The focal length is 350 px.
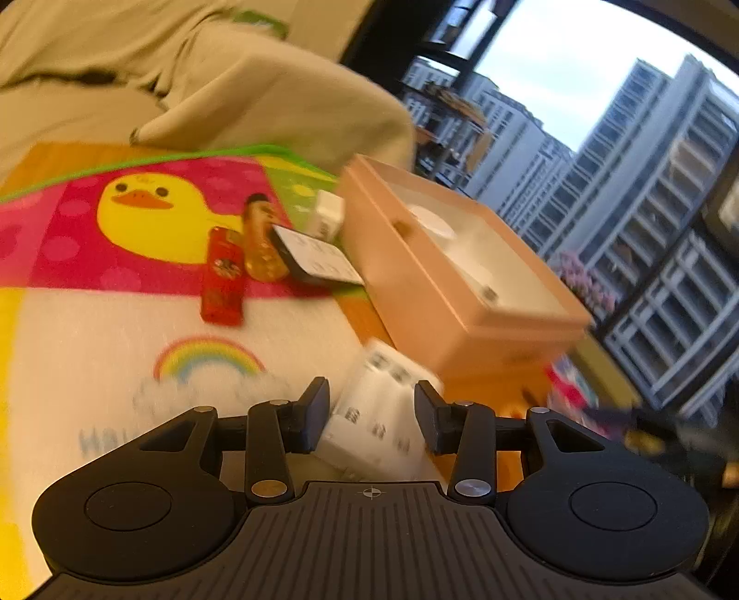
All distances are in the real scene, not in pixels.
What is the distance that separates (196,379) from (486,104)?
2794 millimetres

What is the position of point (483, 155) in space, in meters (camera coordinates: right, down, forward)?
(0.761, -0.995, 2.077)

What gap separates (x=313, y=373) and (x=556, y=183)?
2.456 metres

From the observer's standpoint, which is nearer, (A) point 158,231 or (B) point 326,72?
(A) point 158,231

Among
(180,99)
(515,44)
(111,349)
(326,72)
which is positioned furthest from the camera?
(515,44)

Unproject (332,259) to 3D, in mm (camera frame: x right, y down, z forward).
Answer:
(-25, -30, 228)

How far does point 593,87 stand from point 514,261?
7.856ft

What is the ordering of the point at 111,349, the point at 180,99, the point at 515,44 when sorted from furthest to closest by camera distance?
the point at 515,44
the point at 180,99
the point at 111,349

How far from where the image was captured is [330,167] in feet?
1.375

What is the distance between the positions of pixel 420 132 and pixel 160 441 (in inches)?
96.97

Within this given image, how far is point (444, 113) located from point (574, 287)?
1539 millimetres

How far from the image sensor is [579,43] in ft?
5.232

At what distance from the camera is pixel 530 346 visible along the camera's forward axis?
0.234m

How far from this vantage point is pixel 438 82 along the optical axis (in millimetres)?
2366

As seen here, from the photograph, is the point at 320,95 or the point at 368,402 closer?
the point at 368,402

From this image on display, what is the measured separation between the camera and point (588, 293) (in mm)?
1465

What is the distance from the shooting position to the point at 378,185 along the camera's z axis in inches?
9.93

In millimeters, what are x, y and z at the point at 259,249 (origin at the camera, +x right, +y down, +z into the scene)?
(-64, -32, 193)

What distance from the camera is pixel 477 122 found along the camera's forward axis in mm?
1890

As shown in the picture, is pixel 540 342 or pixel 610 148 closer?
pixel 540 342

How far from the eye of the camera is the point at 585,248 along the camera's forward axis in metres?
1.966

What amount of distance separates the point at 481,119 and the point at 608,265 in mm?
1251

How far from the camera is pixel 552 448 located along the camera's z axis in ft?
0.224
